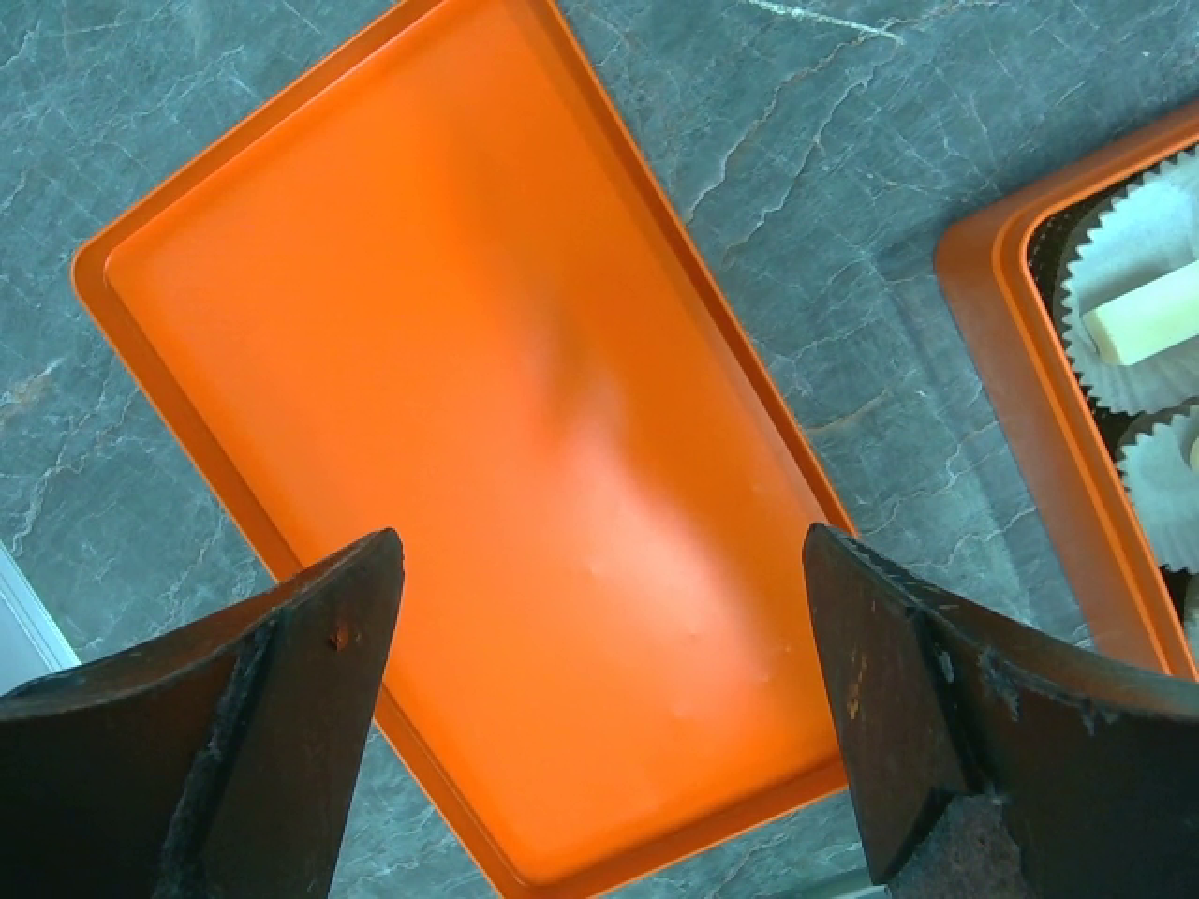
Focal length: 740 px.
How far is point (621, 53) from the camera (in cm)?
24.5
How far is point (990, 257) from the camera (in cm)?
20.6
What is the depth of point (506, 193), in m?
0.258
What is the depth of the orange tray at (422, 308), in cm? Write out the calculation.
Physical span ≈ 33.2 cm
Opposite edges: (280, 96), (769, 817)
Span in the image = √((769 − 280)² + (817 − 96)²) = 871 px
Distance = focal length × physical span ÷ span in the image = 740 × 33.2 ÷ 871 = 28.2 cm
